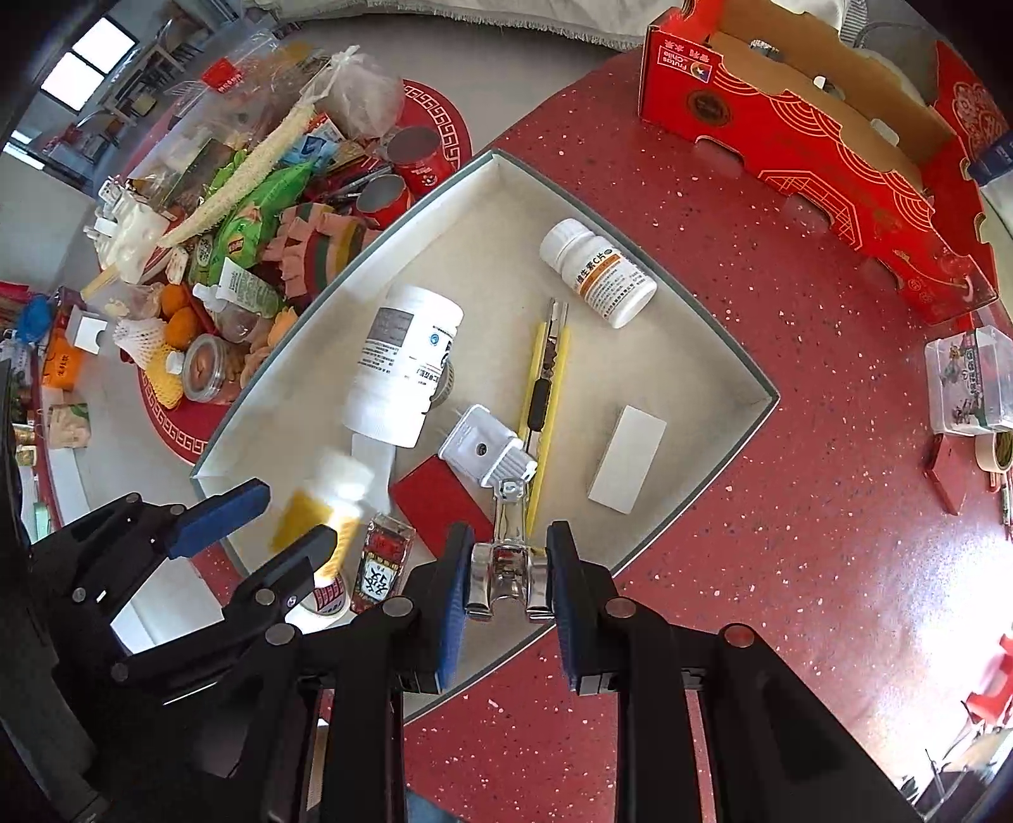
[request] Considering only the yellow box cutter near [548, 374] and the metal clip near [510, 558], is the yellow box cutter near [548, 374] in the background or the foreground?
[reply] the background
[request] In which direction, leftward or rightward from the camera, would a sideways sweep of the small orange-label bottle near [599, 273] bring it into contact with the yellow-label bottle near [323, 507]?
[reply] leftward
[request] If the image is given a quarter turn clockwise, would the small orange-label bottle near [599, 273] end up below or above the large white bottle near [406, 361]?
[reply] below
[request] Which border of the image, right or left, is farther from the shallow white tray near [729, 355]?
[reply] left
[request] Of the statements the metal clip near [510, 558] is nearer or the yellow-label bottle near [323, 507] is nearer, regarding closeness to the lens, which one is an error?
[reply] the yellow-label bottle is nearer
